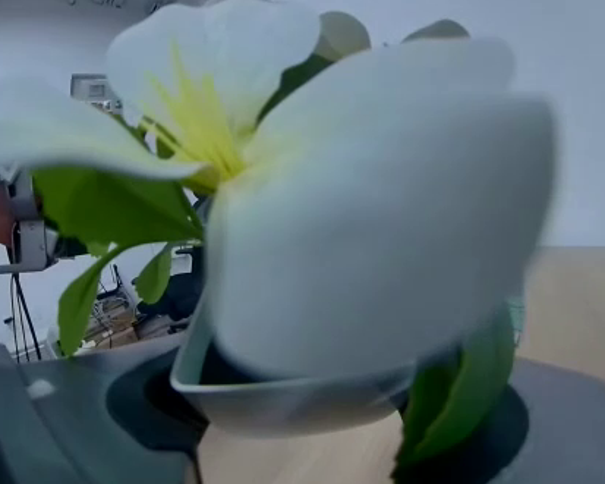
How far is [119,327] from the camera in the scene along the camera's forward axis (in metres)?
1.418

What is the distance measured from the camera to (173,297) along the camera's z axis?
46.22 inches

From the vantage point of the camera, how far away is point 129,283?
1.618 meters

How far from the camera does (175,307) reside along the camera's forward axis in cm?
117.1

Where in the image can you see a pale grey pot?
(295, 392)
